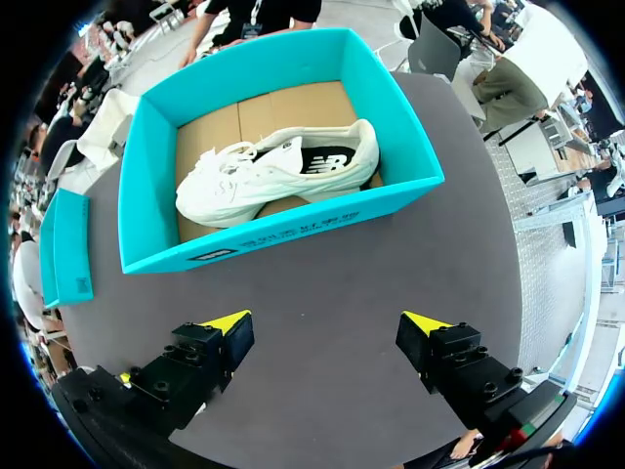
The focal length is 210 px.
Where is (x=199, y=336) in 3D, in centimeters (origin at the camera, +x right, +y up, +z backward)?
(-5.0, -3.8, -6.3)

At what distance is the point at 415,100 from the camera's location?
1.135 feet

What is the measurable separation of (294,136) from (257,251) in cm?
17.4

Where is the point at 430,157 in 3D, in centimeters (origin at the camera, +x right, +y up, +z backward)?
(10.6, 8.4, -17.9)

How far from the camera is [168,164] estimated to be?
0.269 m

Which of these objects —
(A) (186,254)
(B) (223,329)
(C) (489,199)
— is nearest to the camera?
(B) (223,329)

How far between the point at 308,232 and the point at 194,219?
6.39 inches

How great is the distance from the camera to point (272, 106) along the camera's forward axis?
0.314 meters

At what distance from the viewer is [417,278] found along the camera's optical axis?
0.308m

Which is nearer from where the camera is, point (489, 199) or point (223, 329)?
point (223, 329)

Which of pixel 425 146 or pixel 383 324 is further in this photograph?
pixel 383 324

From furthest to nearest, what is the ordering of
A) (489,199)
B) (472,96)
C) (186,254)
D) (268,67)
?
(472,96)
(489,199)
(268,67)
(186,254)

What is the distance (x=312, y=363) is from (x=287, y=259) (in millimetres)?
174

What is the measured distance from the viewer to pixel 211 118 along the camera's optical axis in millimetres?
304

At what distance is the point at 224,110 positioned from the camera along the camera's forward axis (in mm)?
307

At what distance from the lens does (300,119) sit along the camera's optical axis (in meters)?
0.314

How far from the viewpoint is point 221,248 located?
199mm

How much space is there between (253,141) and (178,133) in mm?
188

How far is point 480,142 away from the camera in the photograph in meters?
0.348

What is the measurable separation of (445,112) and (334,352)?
0.542 metres

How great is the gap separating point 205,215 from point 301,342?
0.760ft

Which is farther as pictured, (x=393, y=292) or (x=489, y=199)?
(x=489, y=199)

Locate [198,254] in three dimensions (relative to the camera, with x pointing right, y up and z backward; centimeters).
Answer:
(-13.7, -1.5, -19.0)
